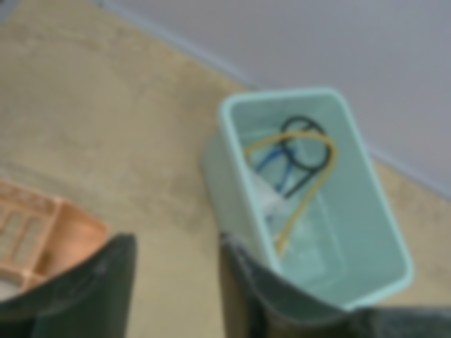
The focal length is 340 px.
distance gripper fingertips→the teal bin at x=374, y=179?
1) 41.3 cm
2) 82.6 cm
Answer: 1
